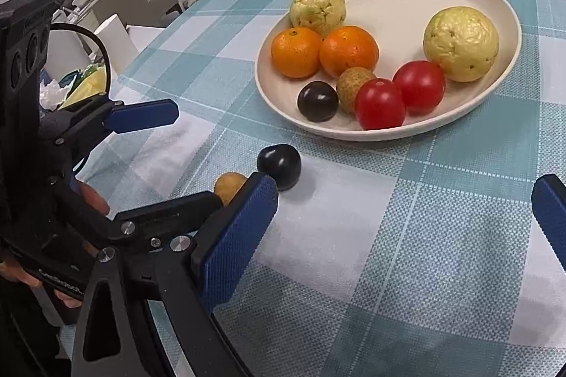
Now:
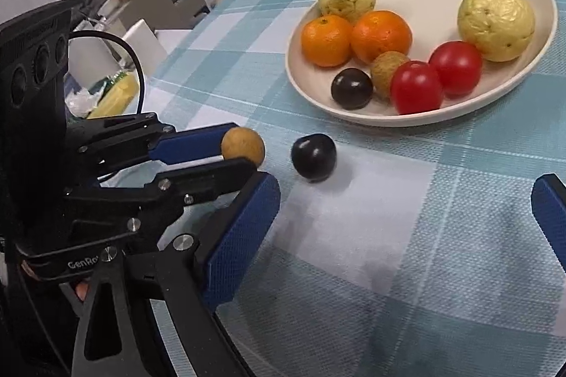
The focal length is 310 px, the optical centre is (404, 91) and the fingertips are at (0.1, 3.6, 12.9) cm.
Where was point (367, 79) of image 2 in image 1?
[333, 93]
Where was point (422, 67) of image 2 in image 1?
[386, 85]
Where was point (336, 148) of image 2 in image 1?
[301, 159]
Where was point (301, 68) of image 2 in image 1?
[270, 78]
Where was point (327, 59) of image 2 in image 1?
[295, 71]
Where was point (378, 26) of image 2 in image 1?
[346, 42]
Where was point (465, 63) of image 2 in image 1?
[428, 83]
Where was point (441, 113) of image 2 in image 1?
[402, 130]
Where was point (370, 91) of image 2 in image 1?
[336, 105]
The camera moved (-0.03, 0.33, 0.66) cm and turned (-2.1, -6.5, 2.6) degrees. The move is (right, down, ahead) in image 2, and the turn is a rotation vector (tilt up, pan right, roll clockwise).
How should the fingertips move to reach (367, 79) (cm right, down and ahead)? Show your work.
Match in image 1: (333, 93)
Lens distortion: small
Corrected for the turn = (333, 93) rotated by (2.1, 6.5, -2.6) degrees = (369, 84)
Shift in y = 84 - 79 = 5 px, too small to triangulate
Estimated depth ≈ 19.4 cm
Right of the camera = (x - centre x) * depth / focal length = (367 - 404) * 19.4 / 310 = -2.3 cm
Down from the camera = (y - centre y) * depth / focal length = (79 - 91) * 19.4 / 310 = -0.8 cm
Offset = (right, down, depth) - fingertips = (-2.3, -0.8, 19.4) - (0.1, 3.6, 12.9) = (-2.4, -4.4, 6.5) cm
Would closing now pinch that exact spot? no
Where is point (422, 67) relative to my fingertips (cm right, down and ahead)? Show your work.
Match in image 1: (386, 85)
Lens distortion: small
Corrected for the turn = (386, 85) rotated by (2.1, 6.5, -2.6) degrees = (421, 74)
Shift in y = 74 - 67 = 7 px, too small to triangulate
Estimated depth ≈ 16.2 cm
Right of the camera = (x - centre x) * depth / focal length = (422 - 404) * 16.2 / 310 = 0.9 cm
Down from the camera = (y - centre y) * depth / focal length = (67 - 91) * 16.2 / 310 = -1.3 cm
Offset = (right, down, depth) - fingertips = (0.9, -1.3, 16.2) - (0.1, 3.6, 12.9) = (0.8, -4.9, 3.3) cm
Would closing now pinch that exact spot? no
